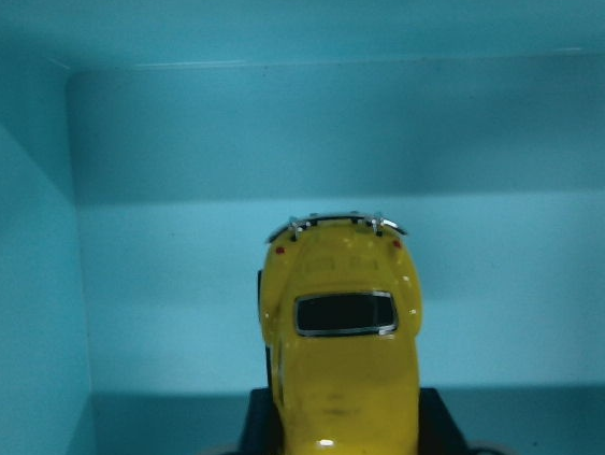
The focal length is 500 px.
What's the distance to the spot at pixel <265, 320> from the camera position? Tell me briefly. 5.4 in, roughly.
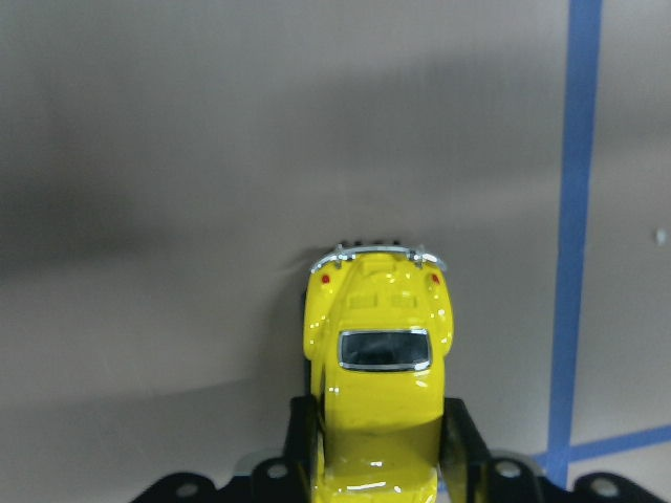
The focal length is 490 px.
What's the distance to the spot at pixel <191, 459> from the camera position? Tell me briefly. 7.1 in, roughly.
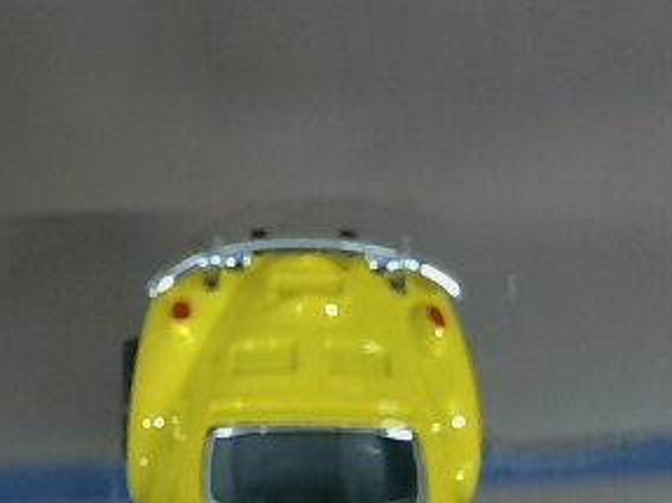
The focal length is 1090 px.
What's the distance to the spot at pixel <104, 33> from the camera position? Tell me briefly. 6.7 in, roughly.
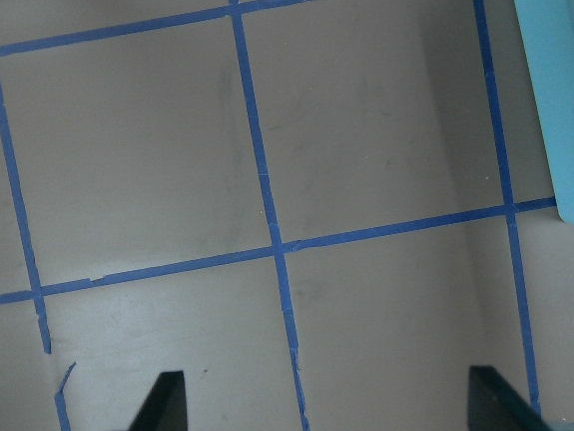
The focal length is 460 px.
What's the distance to the spot at pixel <193, 323> from the camera position? Tell me briefly. 18.7 in, roughly.
